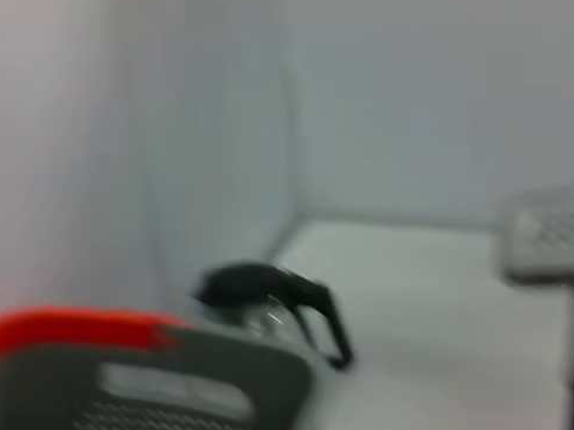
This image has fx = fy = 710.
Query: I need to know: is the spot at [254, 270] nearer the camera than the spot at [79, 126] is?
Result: no
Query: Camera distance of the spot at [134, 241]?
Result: approximately 0.609 m
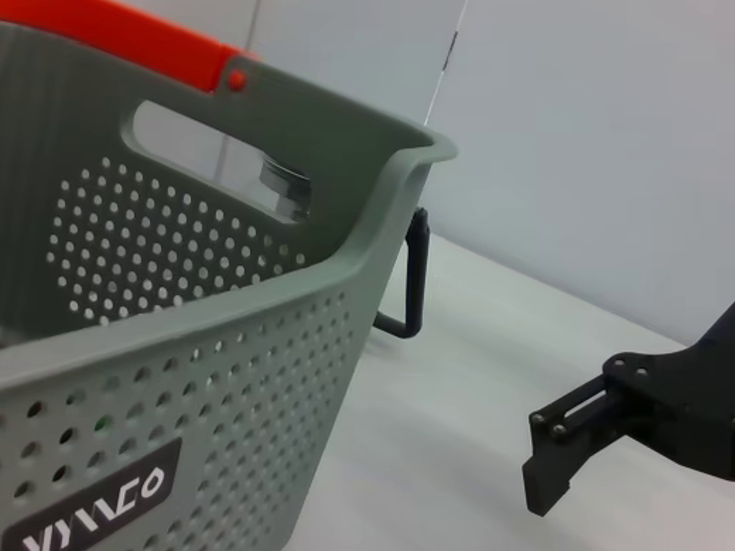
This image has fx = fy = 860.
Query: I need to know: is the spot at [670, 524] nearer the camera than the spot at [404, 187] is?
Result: no
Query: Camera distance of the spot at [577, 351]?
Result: approximately 0.724 m
